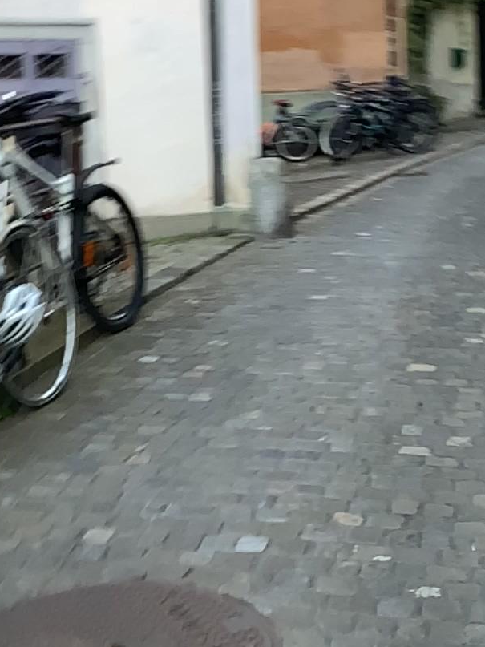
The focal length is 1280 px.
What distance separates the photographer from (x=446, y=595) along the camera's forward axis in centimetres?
312

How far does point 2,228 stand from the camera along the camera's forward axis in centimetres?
467

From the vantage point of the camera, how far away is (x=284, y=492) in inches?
150

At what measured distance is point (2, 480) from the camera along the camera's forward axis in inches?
158

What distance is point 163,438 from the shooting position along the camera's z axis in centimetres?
437

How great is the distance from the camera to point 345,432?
4309mm

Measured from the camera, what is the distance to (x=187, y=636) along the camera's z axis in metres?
2.96
